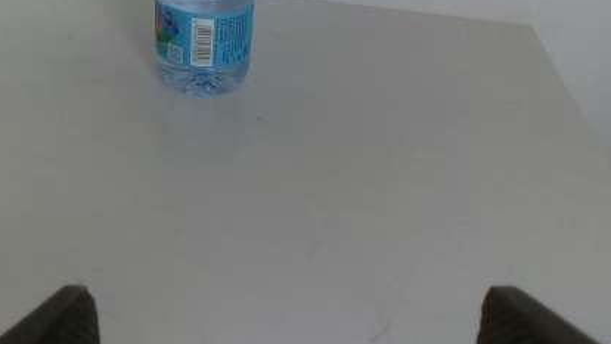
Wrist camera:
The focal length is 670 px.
the surface at [6, 257] z-depth: 30.3 cm
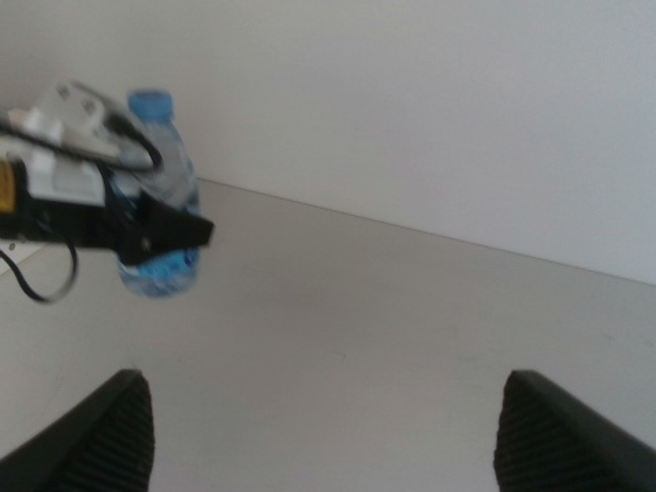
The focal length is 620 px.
the surface at [167, 140] z-depth: 43.4 cm
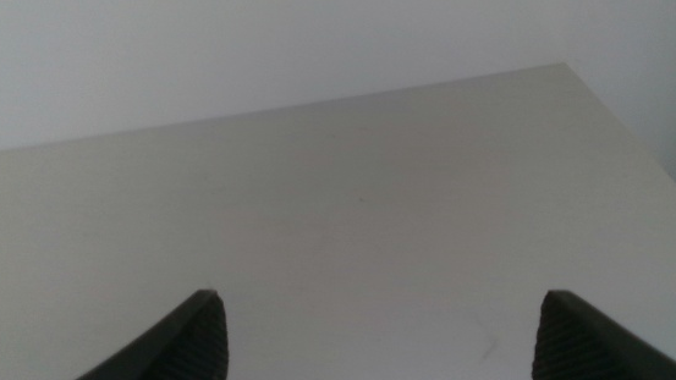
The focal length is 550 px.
the surface at [647, 21] z-depth: 57.2 cm
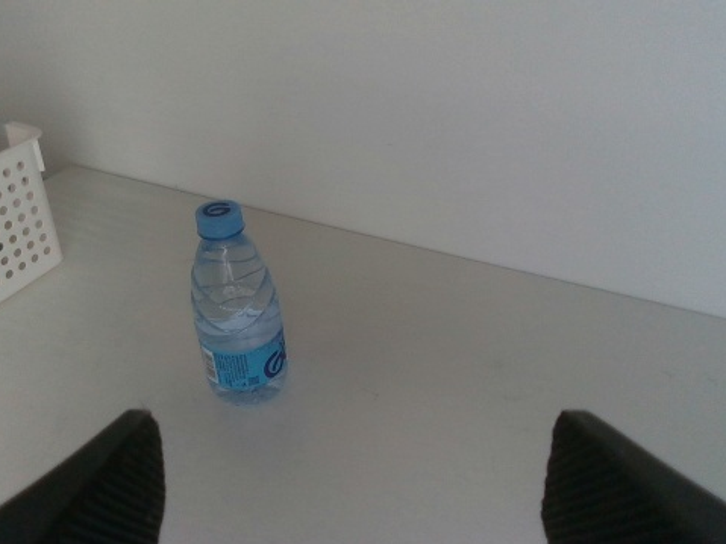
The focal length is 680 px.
the surface at [593, 105] z-depth: 55.9 cm
